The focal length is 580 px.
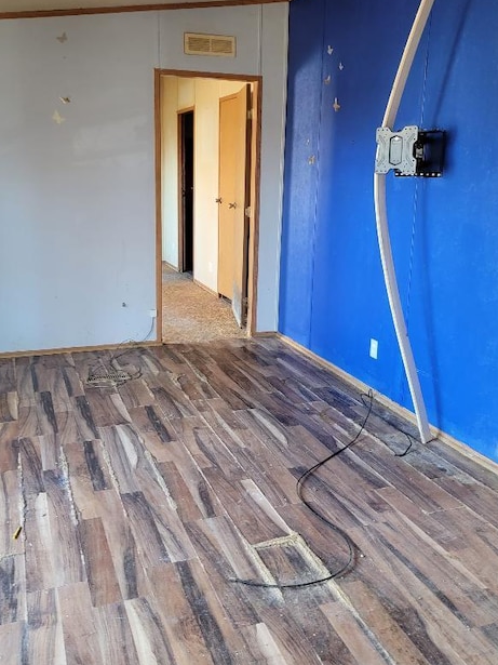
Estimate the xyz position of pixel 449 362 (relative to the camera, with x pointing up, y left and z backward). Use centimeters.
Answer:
(-16, -105, -304)

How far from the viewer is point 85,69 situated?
412cm

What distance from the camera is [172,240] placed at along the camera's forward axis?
8.32 metres

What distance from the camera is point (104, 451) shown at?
2952mm

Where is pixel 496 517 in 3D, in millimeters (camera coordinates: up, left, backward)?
(-757, -1020, -2429)

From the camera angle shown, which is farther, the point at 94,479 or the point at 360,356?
the point at 360,356

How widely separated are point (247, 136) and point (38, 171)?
67.1 inches

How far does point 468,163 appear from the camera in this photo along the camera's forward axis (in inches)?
110

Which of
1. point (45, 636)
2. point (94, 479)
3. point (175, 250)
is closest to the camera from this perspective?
point (45, 636)

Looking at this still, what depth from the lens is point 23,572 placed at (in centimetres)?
208

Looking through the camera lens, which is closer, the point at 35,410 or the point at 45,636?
the point at 45,636

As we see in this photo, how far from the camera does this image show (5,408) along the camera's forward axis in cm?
346

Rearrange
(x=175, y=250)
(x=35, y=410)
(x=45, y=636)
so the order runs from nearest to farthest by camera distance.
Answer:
(x=45, y=636) < (x=35, y=410) < (x=175, y=250)

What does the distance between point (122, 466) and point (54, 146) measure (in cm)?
258

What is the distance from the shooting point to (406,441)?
10.2 feet

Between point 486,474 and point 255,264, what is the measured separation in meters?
2.70

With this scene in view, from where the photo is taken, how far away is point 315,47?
410 cm

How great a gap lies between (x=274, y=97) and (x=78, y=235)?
192 centimetres

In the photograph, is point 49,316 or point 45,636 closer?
point 45,636

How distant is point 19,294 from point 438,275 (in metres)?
3.03

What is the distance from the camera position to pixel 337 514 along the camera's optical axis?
2452 mm

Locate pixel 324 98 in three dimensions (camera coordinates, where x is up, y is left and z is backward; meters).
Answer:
(1.67, -0.54, -4.05)

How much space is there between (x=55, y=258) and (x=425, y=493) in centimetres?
313
